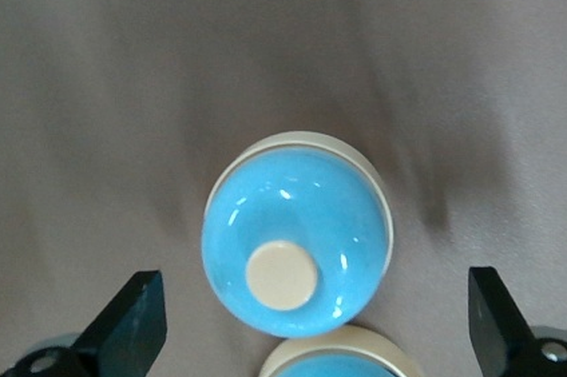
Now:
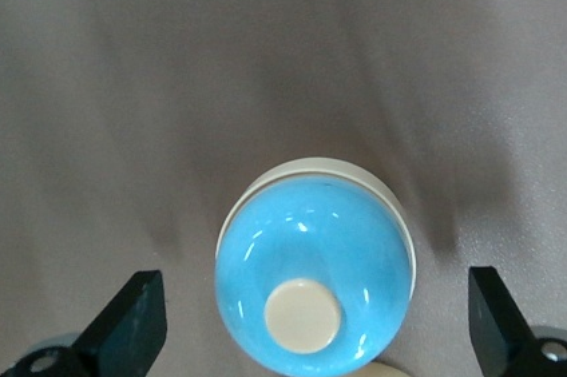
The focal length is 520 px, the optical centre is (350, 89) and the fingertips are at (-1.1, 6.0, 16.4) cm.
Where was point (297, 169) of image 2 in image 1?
[282, 141]
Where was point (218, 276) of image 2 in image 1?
[205, 239]
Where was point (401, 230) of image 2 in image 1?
[379, 200]
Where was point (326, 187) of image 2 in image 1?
[308, 158]
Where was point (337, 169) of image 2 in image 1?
[320, 142]
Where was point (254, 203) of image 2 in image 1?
[240, 172]
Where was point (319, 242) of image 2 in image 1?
[299, 208]
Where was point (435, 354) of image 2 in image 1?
[412, 320]
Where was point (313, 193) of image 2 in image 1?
[295, 162]
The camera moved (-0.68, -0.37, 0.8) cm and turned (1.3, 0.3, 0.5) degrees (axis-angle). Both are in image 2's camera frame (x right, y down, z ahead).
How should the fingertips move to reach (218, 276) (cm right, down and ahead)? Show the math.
In image 1: (205, 239)
Lens distortion: small
Corrected for the turn = (205, 239) rotated by (-1.3, -0.3, -0.5) degrees = (202, 253)
Disparity in y = 253 - 276 = -23 px
Pixels from centre = 253 - 89 = 164 px
Depth = (focal length · move down - pixels from centre · move ahead) / disparity = (520 · (-0.37) - 164 · 0.8) / (-23) = (-192.4 - 131.2) / (-23) = -323.6 / (-23) = 14.1 cm
Right of the camera = (x - centre x) · depth / focal length = (218 - 350) · 14.1 / 520 = -3.6 cm
Down from the camera = (y - centre y) · depth / focal length = (276 - 89) · 14.1 / 520 = 5.1 cm
From the fingertips = (right, down, depth) - fingertips = (-3.6, 5.1, 14.1) - (-1.1, 6.0, 16.4) = (-2.5, -0.9, -2.3) cm
Between the fingers? maybe
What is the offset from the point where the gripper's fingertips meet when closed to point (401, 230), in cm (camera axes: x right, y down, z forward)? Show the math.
In image 1: (379, 200)
Lens distortion: small
Corrected for the turn = (379, 200) rotated by (-1.3, -0.3, -0.5) degrees = (377, 212)
Disparity in x = 377 - 401 = -24 px
Pixels from centre = 377 - 350 = 27 px
Depth = (focal length · move right - pixels from centre · move ahead) / disparity = (520 · (-0.68) - 27 · 0.8) / (-24) = (-353.6 - 21.6) / (-24) = -375.2 / (-24) = 15.6 cm
Right of the camera = (x - centre x) · depth / focal length = (401 - 350) · 15.6 / 520 = 1.5 cm
Down from the camera = (y - centre y) · depth / focal length = (230 - 89) · 15.6 / 520 = 4.2 cm
From the fingertips = (right, down, depth) - fingertips = (1.5, 4.2, 15.6) - (-1.1, 6.0, 16.4) = (2.6, -1.8, -0.8) cm
Between the fingers? maybe
